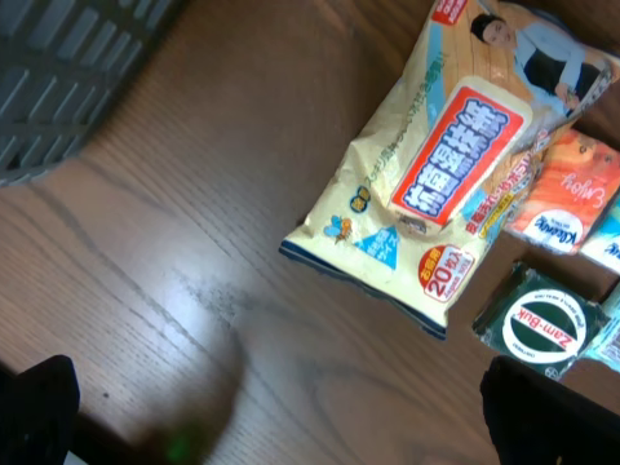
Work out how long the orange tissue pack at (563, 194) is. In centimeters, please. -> About 7.4 centimeters.
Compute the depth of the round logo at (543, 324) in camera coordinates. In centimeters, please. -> About 28.9 centimeters.
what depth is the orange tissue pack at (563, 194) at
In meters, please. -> About 0.268 meters.
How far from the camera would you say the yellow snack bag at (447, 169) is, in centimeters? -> About 26.6 centimeters.
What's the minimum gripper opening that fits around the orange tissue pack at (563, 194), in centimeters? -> About 4.8 centimeters.
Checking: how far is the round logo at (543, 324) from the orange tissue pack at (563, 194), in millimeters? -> About 91 millimeters.
